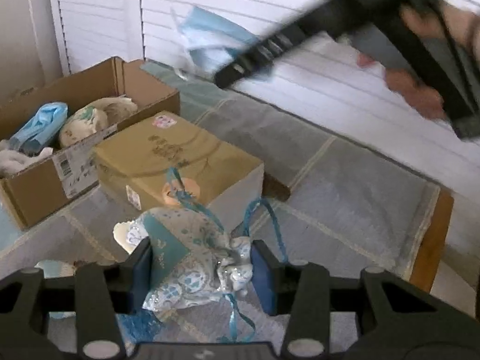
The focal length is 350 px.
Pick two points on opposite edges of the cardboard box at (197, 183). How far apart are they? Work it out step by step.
Real span ≈ 14.4 cm
Opposite edges: (109, 138), (245, 208)
Apparent span = √((245 - 109)² + (208 - 138)²) = 153 px
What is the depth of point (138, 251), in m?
0.125
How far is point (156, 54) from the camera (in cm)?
63.2
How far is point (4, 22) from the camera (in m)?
0.828
